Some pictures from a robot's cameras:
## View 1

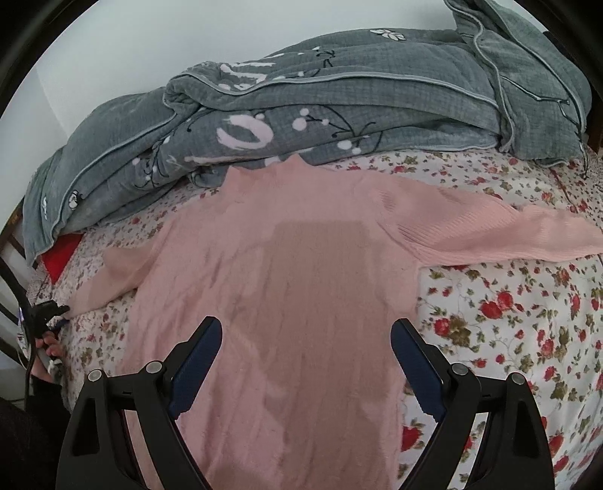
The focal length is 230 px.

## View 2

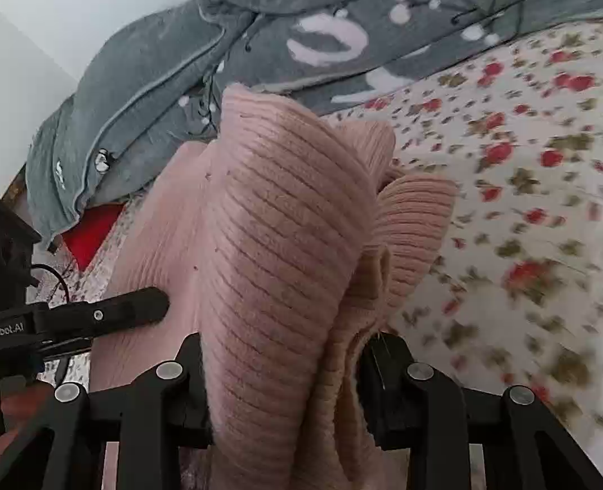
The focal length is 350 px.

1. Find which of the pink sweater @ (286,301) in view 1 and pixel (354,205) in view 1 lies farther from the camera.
Probably pixel (354,205) in view 1.
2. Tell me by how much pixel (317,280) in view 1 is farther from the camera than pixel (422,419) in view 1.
By about 106 mm.
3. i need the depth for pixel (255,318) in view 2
Close to 69 mm.
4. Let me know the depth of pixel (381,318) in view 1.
186 mm, roughly.
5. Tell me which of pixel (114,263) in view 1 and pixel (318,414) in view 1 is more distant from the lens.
Farther: pixel (114,263) in view 1
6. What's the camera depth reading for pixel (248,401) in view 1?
Looks like 164 mm.
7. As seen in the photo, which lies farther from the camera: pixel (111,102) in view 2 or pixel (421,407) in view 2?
Pixel (111,102) in view 2 is the more distant one.
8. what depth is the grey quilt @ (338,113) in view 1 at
The grey quilt @ (338,113) in view 1 sits about 306 mm away.
